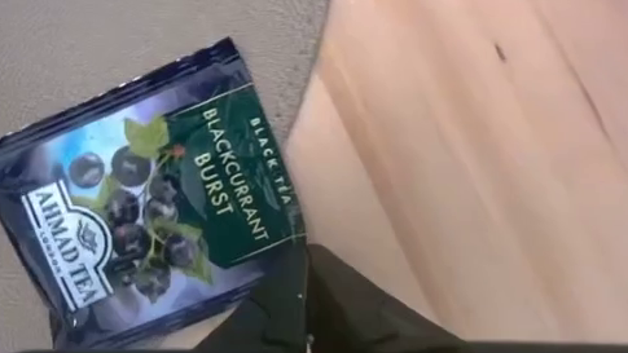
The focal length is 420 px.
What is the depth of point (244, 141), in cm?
9.8
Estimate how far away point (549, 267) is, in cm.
9.0
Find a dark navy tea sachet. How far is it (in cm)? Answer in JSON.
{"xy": [139, 190], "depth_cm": 10.1}
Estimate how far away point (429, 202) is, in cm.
9.4
